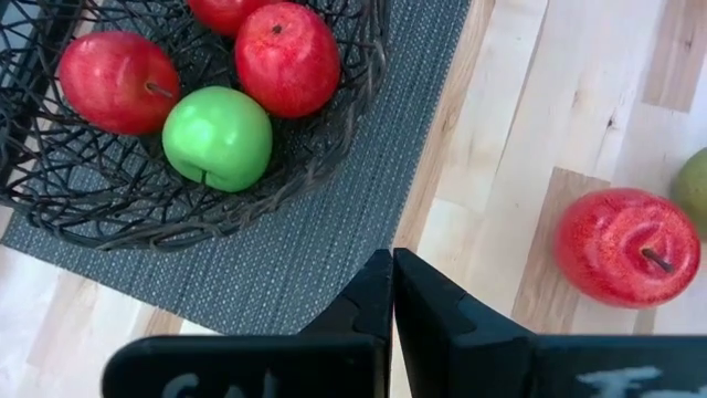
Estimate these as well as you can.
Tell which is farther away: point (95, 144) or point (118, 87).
point (95, 144)

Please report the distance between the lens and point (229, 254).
approximately 321 mm

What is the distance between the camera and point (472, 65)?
approximately 319 mm

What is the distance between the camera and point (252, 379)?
approximately 36 mm

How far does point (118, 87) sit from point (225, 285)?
approximately 181 mm

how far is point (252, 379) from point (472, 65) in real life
approximately 336 mm

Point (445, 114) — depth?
approximately 316 mm

